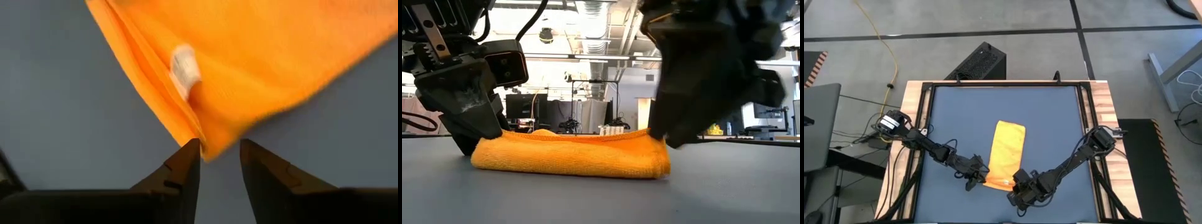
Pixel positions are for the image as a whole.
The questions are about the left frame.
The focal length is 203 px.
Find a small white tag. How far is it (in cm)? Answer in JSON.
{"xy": [185, 67], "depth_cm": 12.2}
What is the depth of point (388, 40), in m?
0.102
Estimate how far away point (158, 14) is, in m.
0.137
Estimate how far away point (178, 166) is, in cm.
7.2
